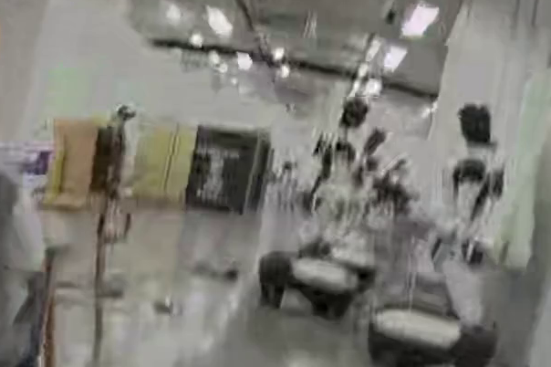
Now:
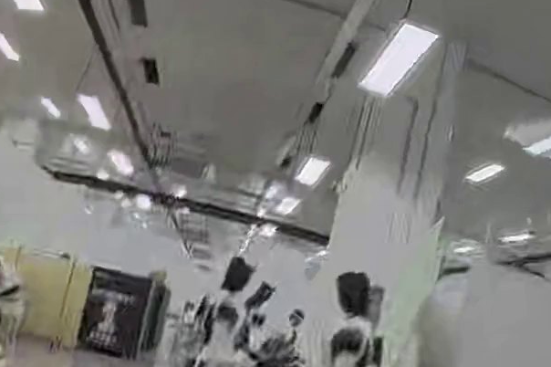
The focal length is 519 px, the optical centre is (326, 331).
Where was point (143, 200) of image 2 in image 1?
[244, 60]
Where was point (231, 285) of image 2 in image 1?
[348, 122]
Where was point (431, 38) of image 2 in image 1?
out of view
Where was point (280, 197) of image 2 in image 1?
[385, 52]
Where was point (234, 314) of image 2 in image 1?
[352, 151]
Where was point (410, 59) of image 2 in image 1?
out of view
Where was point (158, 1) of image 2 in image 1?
out of view
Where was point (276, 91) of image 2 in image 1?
out of view
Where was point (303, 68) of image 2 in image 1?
out of view
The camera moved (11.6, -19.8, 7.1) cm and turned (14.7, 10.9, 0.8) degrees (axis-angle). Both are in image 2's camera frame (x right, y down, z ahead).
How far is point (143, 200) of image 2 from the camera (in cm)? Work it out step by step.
In image 1: (244, 60)
Lens distortion: too large to triangulate
Depth by eye ≈ 743.4 cm
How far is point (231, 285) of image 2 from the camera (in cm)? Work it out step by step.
In image 1: (348, 122)
Lens distortion: too large to triangulate
Depth by eye ≈ 355.8 cm
